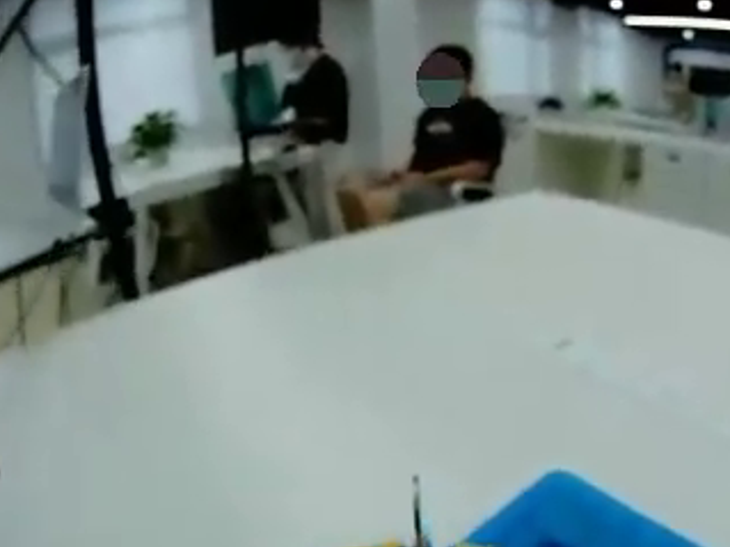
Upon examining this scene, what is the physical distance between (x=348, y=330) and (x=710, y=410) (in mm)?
376

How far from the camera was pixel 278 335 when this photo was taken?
0.535 m

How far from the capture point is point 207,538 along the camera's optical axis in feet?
0.905

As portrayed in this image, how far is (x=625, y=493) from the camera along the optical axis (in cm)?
26.9

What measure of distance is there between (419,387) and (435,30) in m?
3.744

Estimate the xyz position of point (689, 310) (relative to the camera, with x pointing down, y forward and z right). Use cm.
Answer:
(4.0, 49.2, 39.1)

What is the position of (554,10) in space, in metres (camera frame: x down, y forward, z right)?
(-3.169, 4.822, 2.136)

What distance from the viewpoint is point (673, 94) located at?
4009mm

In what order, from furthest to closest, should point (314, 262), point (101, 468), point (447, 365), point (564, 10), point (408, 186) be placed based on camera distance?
1. point (564, 10)
2. point (408, 186)
3. point (314, 262)
4. point (447, 365)
5. point (101, 468)

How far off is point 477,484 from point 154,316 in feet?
1.604

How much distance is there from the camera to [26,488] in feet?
1.030

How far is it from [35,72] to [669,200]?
4.943 meters

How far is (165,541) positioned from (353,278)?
1.492 ft

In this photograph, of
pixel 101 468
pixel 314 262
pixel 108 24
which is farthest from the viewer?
pixel 108 24

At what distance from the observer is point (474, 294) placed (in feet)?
1.933

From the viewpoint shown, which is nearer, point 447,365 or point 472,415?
point 472,415

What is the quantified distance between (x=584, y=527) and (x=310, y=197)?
7.425 ft

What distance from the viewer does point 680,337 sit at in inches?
17.29

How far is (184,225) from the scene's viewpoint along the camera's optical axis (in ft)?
8.915

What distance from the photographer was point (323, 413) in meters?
0.396

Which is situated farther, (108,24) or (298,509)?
(108,24)

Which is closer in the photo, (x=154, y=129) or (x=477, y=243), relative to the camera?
(x=477, y=243)

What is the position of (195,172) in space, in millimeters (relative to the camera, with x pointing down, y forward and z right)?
(-470, 2133, -792)
